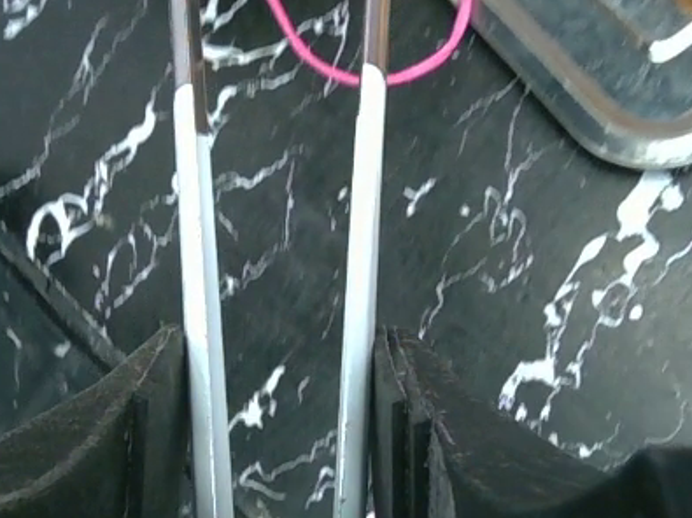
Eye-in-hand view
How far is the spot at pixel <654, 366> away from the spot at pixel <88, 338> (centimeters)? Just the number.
23.1
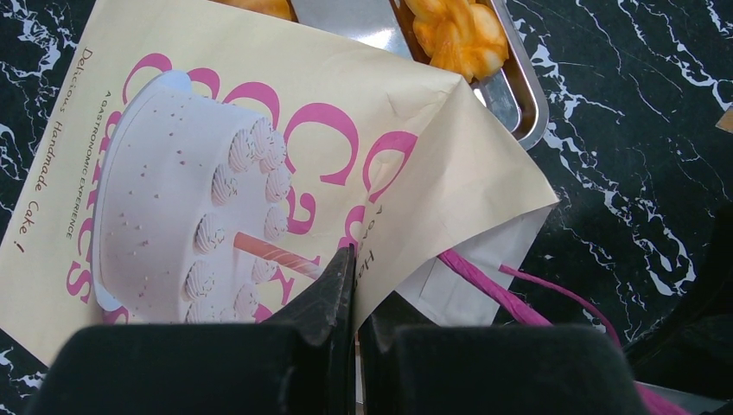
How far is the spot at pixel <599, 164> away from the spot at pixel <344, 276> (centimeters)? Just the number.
30.1
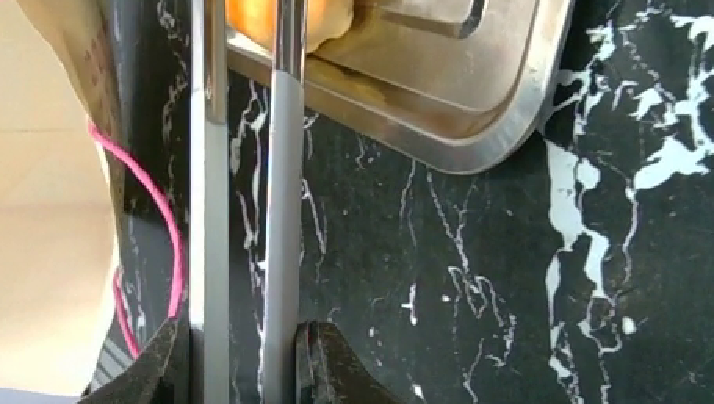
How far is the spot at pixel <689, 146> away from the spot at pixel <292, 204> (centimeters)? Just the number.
10.5
